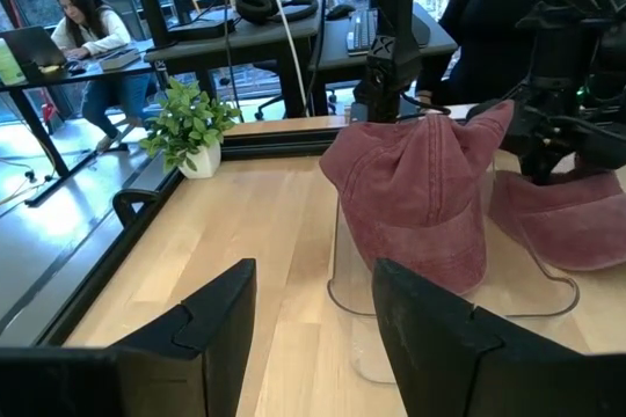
- In a 1x2 grid whose cells are indexed by increasing x, which cell contains the curved brim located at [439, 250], column 0 or column 1?
- Column 1
- Scanning this photo from bottom to top, which of the curved brim or the hat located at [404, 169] do you reach last?
- The hat
